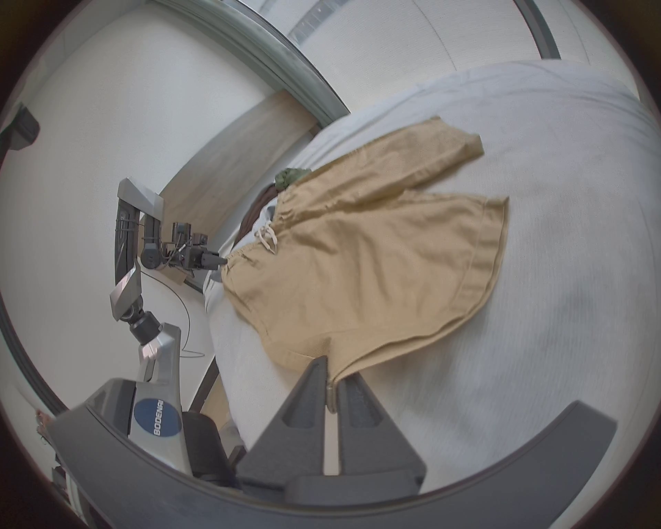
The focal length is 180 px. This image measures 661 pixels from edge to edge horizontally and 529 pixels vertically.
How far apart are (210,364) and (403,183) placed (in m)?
1.458

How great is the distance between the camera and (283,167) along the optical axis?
1.137m

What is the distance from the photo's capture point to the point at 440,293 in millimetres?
123

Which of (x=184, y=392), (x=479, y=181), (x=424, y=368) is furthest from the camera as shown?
(x=184, y=392)

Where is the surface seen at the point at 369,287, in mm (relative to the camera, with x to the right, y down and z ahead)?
(38, 21, 167)

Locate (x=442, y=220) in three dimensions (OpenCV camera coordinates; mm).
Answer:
(109, -43, 153)

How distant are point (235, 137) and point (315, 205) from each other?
1.035m

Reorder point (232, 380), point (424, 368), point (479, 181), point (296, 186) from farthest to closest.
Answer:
point (296, 186)
point (232, 380)
point (479, 181)
point (424, 368)

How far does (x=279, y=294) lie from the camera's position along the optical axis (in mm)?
260

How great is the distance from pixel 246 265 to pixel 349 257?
0.250 m

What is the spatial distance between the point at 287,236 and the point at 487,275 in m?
0.324

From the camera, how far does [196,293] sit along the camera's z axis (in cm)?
94.5

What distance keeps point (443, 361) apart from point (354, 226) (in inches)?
6.56

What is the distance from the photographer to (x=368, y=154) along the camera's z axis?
0.373 metres

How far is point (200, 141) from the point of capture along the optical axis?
0.805 metres

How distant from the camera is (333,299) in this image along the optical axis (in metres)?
0.193

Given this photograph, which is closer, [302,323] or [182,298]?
[302,323]

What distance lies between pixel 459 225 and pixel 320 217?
0.221 m

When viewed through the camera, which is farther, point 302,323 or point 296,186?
point 296,186

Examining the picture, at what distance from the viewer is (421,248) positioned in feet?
0.501

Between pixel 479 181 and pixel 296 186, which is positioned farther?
pixel 296 186

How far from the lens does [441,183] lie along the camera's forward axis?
7.56 inches

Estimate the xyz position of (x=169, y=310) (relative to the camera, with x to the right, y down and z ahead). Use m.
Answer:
(-0.981, 0.278, 0.847)
